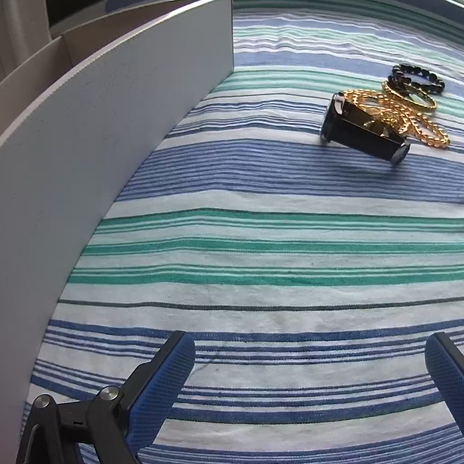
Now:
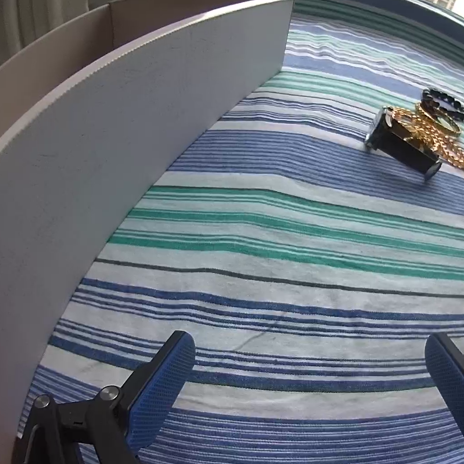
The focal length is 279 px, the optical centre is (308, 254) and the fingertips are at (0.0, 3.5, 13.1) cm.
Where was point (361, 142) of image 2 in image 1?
[315, 135]
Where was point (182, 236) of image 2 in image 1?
[127, 270]
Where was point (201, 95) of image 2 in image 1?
[143, 114]
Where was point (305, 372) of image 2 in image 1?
[252, 404]
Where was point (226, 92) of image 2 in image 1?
[170, 106]
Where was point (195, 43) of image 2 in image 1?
[129, 60]
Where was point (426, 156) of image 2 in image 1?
[388, 140]
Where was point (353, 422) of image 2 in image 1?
[308, 453]
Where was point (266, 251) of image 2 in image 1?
[205, 277]
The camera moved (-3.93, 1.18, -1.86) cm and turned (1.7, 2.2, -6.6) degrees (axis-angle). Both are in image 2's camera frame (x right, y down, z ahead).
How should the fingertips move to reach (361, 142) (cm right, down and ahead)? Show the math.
Same point in image 1: (315, 135)
Lens distortion: small
Corrected for the turn = (315, 135) rotated by (-1.7, -2.2, 6.6) degrees = (317, 146)
Disparity in x = 317 - 361 = -44 px
Pixels from centre = 317 - 308 = 9 px
Depth = (focal length * move right - pixels from centre * move ahead) / disparity = (279 * (-3.93) - 9 * (-1.86)) / (-44) = (-1096.47 - (-16.74)) / (-44) = -1079.73 / (-44) = 24.5 cm
Right of the camera ≈ 5.0 cm
Down from the camera ≈ -10.6 cm
From the fingertips = (right, down, depth) - fingertips = (5.0, -10.6, 24.5) - (0.0, 3.5, 13.1) = (5.0, -14.1, 11.4) cm
Would closing now pinch that exact spot? no
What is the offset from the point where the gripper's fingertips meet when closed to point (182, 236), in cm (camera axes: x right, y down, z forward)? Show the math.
Same point in image 1: (127, 270)
Lens distortion: too large to triangulate
Depth ≈ 15.8 cm
Right of the camera ≈ -7.7 cm
Down from the camera ≈ -1.1 cm
From the fingertips = (right, down, depth) - fingertips = (-7.7, -1.1, 15.8) - (0.0, 3.5, 13.1) = (-7.7, -4.6, 2.7) cm
Would closing now pinch that exact spot? no
